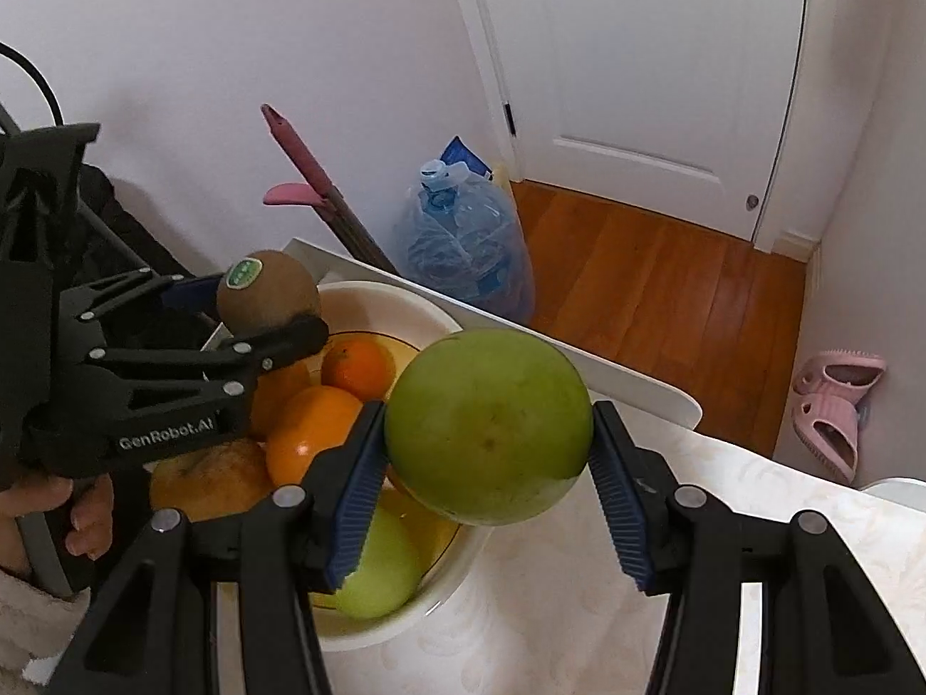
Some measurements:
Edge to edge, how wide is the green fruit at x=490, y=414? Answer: ~4.9 centimetres.
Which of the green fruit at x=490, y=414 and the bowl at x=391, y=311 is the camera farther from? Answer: The bowl.
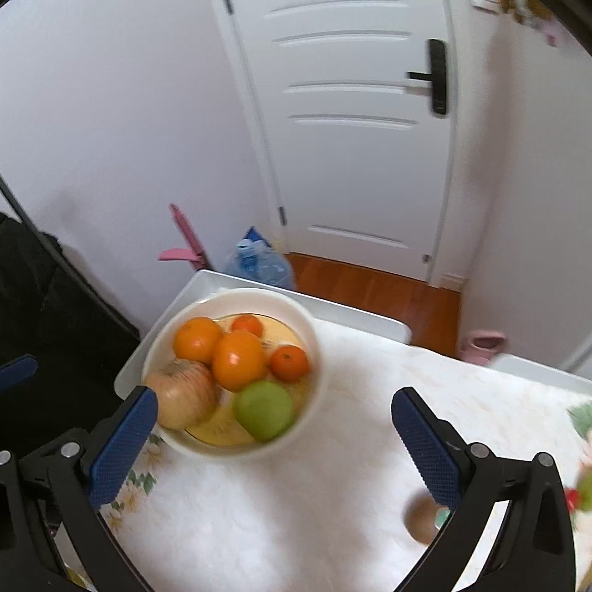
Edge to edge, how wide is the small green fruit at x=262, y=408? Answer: ~4.9 centimetres.
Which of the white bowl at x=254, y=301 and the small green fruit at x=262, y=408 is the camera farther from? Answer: The white bowl.
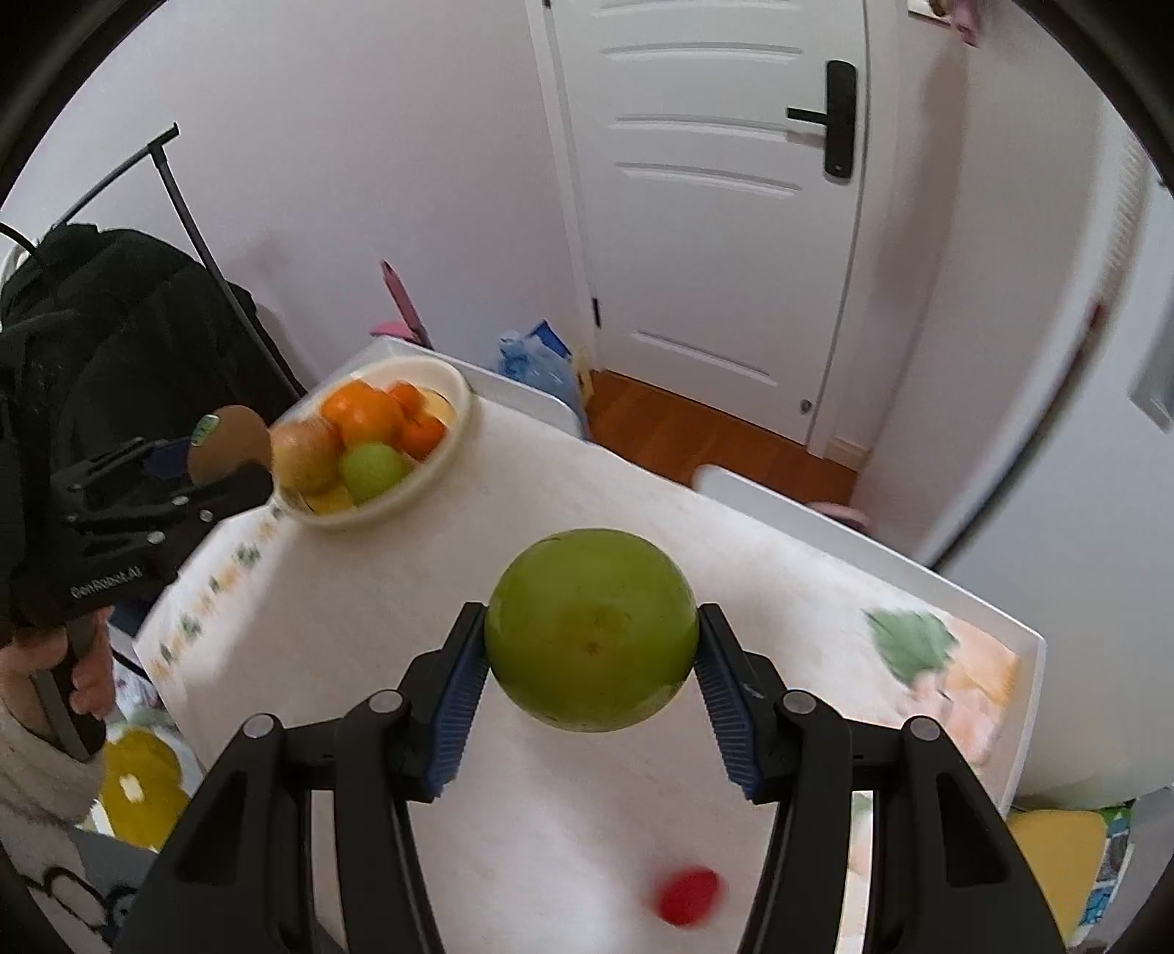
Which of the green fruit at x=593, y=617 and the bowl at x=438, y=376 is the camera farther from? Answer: The bowl.
